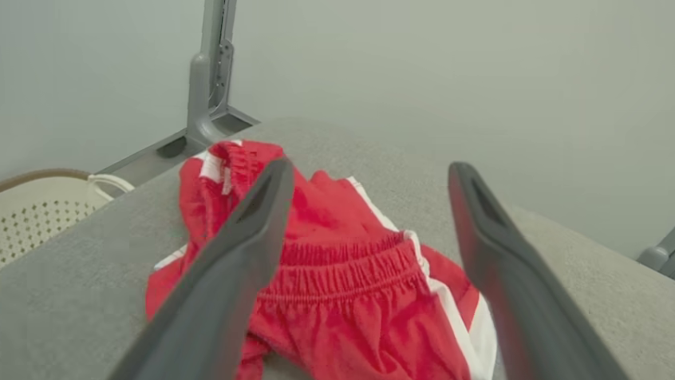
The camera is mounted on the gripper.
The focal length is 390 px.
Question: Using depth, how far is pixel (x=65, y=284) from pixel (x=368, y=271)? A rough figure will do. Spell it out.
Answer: Eighteen centimetres

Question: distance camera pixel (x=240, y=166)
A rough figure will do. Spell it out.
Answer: Twenty-seven centimetres

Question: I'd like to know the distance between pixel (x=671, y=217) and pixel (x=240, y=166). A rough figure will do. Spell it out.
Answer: Seventy-six centimetres

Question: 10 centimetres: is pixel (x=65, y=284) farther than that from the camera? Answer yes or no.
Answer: Yes

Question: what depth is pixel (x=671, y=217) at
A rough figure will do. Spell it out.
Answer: Sixty-five centimetres

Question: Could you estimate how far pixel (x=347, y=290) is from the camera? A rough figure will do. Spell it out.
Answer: Twenty-one centimetres

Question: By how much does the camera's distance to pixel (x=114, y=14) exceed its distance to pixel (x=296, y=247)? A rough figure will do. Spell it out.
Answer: Thirty-five centimetres

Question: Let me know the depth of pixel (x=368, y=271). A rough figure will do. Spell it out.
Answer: Twenty-one centimetres

